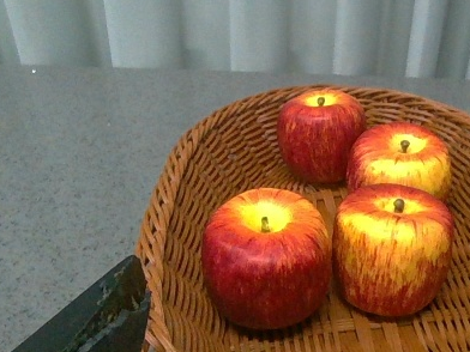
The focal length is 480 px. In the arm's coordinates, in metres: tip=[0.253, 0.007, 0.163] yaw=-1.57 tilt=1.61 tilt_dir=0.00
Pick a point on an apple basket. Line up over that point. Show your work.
Apple basket: at (180, 214)
Spot straight below the gripper: below the image
Offset right in the image ≈ -0.072 m
Offset up in the image ≈ 0.155 m
Image right, in the arm's axes = (cos(yaw), sin(yaw)) = (cos(-1.57), sin(-1.57)) = (0.001, -1.000)
Image up, in the arm's axes = (-sin(yaw), cos(yaw)) = (1.000, 0.001)
Move = offset right × image right + offset up × image up = -0.072 × (0.001, -1.000) + 0.155 × (1.000, 0.001) = (0.155, 0.072) m
New position = tip + move = (0.253, 0.007) + (0.155, 0.072) = (0.408, 0.079) m
Distance to move = √(0.155² + 0.072²) = 0.171 m
Lined up already (within 0.02 m)? 0.171 ≥ 0.02, so no
